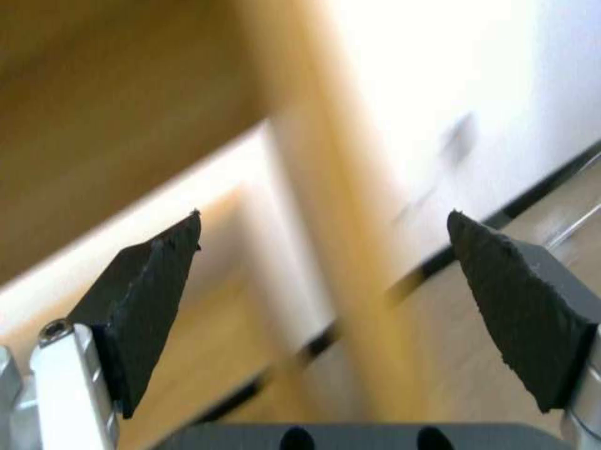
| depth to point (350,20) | 80 centimeters |
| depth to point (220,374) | 33 centimeters |
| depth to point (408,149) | 90 centimeters |
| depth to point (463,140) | 93 centimeters |
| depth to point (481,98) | 91 centimeters |
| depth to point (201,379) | 33 centimeters |
